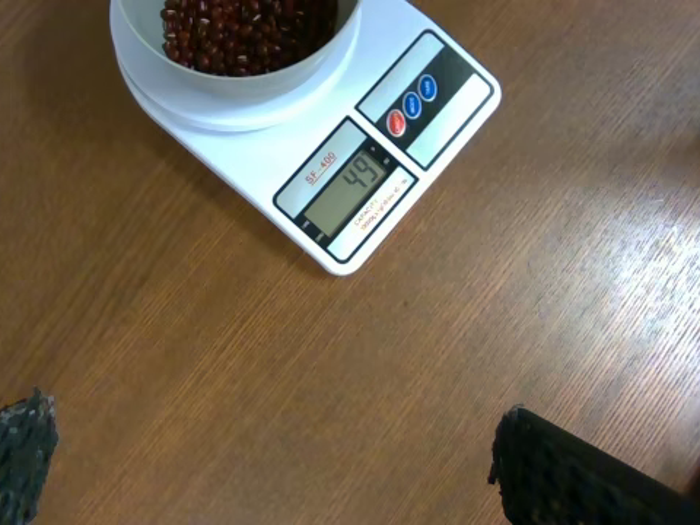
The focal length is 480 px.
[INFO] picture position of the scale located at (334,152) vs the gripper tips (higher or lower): Higher
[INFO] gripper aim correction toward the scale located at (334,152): Right by 1.2in, then up by 0.4in
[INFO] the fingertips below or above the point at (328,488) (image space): Above
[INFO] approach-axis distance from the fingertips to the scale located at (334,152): 8.0in
